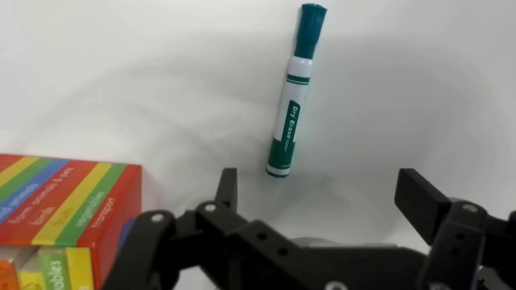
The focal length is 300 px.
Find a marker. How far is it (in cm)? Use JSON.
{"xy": [292, 109], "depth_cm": 24.4}
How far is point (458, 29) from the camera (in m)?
0.239
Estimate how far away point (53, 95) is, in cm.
22.5
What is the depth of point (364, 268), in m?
0.086
